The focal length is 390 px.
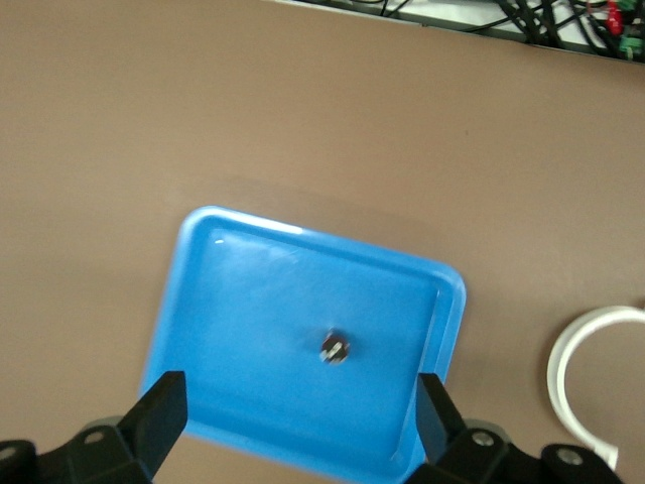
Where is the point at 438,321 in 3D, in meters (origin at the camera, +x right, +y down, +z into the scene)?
(0.132, 0.087, 0.455)

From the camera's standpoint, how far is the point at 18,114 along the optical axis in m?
0.49

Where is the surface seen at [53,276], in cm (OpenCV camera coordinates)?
(-34.3, 3.9, 48.9)

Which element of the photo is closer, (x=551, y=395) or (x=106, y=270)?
(x=551, y=395)

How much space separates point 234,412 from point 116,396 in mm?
151

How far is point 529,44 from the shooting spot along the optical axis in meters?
0.47

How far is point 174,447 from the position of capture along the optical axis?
0.48m

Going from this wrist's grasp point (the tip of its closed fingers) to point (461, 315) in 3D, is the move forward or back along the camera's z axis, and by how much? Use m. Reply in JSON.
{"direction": "forward", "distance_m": 0.274}

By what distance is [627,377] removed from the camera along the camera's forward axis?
0.46 m

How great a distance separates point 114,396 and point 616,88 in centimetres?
71.6

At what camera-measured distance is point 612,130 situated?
0.46m

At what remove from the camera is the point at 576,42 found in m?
0.47

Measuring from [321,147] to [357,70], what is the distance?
104 millimetres

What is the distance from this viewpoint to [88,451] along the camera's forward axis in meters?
0.10

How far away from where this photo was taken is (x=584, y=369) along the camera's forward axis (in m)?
0.46

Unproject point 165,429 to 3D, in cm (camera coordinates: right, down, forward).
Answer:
(-5.4, 6.2, 13.2)

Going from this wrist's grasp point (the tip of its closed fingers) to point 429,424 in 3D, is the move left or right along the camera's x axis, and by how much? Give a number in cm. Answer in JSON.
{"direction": "right", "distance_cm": 4.5}

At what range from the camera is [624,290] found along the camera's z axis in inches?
18.00

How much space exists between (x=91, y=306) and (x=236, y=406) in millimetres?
222

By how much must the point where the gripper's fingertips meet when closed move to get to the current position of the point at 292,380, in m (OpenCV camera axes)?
(-0.030, 0.101, 0.311)

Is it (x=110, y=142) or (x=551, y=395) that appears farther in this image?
(x=110, y=142)

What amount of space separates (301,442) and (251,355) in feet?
0.39

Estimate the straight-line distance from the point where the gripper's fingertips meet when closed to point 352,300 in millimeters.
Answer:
310

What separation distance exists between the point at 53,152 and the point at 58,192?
0.05m
